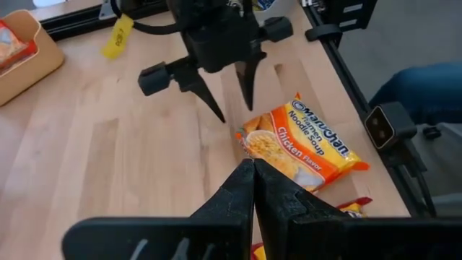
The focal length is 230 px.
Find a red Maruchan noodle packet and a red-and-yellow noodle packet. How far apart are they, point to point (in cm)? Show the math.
Red Maruchan noodle packet: at (351, 208), depth ≈ 24.0 cm
Red-and-yellow noodle packet: at (286, 137), depth ≈ 29.4 cm
Offset in the image plane ≈ 9.1 cm
Depth offset = 29.4 - 24.0 = 5.4 cm
Straight-line distance = sqrt(offset in the image plane^2 + depth offset^2) = sqrt(9.1^2 + 5.4^2) = 10.6 cm
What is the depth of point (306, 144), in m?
0.285
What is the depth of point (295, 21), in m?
0.448
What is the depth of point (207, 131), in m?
0.359
